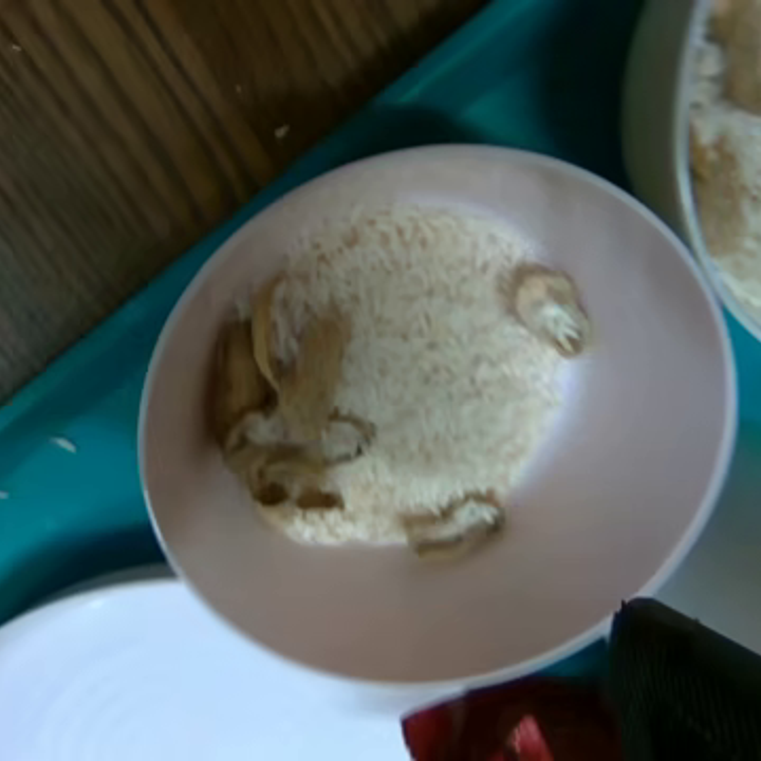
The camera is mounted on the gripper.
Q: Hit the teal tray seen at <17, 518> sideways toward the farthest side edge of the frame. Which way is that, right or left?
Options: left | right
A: right
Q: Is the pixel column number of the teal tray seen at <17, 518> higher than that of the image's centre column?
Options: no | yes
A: no
